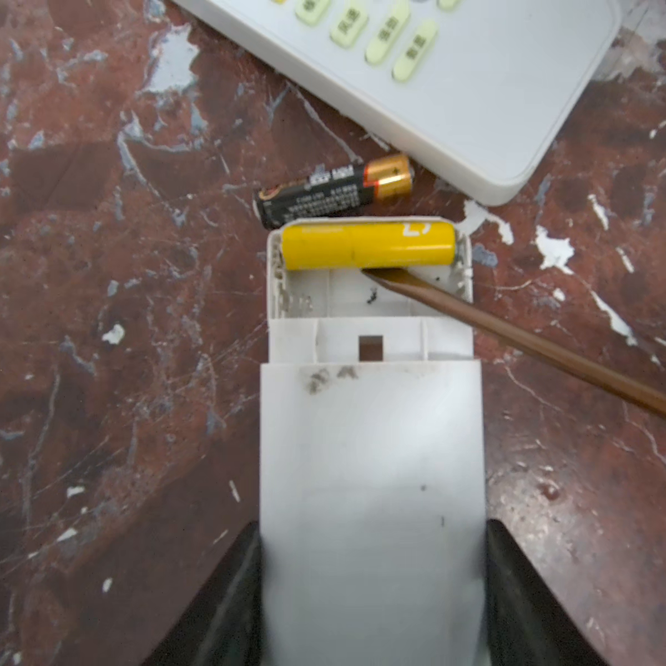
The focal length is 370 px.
Please report the distance between the lens and the white remote. In cm, please. Just the number. 8.4
Estimate the actual length of the yellow battery at (368, 245). In cm, please. Just the number. 4.3
How far off is the worktop at (23, 288) from the black-and-gold battery at (332, 186)? In cm, please. Just the number. 9.6
Tell me the distance from the viewpoint to the yellow battery at (368, 245). In cm, please. Just the number. 9.1
